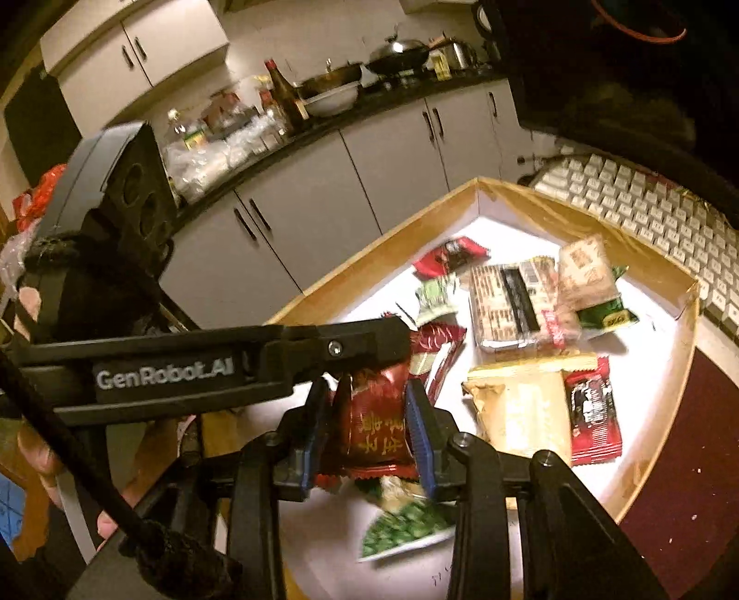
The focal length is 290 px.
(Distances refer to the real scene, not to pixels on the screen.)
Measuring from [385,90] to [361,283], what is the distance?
3.521 ft

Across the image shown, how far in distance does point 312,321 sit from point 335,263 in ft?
2.79

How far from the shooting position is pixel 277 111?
69.7cm

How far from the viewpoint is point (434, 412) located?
95 millimetres

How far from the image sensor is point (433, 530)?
9.0cm

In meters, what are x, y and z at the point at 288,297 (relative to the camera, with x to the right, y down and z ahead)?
(-0.288, -0.052, 1.018)

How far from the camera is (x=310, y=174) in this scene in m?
0.81

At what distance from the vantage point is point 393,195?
3.284 feet

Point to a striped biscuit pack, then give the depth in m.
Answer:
[503, 304], 0.164 m

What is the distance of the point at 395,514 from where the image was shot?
3.77 inches

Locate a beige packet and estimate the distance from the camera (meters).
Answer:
(522,410), 0.113 meters

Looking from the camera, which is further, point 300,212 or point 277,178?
point 300,212

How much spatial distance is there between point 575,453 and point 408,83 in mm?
1277

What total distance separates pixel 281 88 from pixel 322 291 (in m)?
0.79

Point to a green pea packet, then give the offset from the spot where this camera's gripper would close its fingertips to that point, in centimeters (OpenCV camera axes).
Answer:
(407, 525), offset (1.5, 5.2, -3.6)

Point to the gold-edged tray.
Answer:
[684,369]

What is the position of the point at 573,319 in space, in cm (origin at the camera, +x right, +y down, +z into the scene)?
(12.3, 0.4, 13.7)

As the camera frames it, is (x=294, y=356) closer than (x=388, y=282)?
Yes

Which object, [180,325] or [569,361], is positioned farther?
[180,325]

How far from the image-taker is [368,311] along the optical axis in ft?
0.74

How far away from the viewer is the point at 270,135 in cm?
72.0
